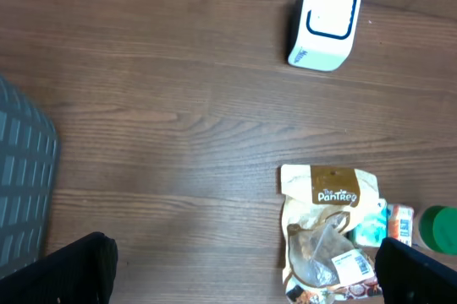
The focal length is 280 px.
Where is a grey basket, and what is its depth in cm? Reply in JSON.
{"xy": [15, 139], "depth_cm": 25.3}
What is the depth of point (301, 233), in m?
0.40
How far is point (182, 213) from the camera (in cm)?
40.0
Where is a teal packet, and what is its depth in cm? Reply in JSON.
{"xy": [369, 233], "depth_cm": 41.7}
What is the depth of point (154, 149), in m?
0.41
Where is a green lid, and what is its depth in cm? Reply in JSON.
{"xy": [446, 224], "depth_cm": 37.9}
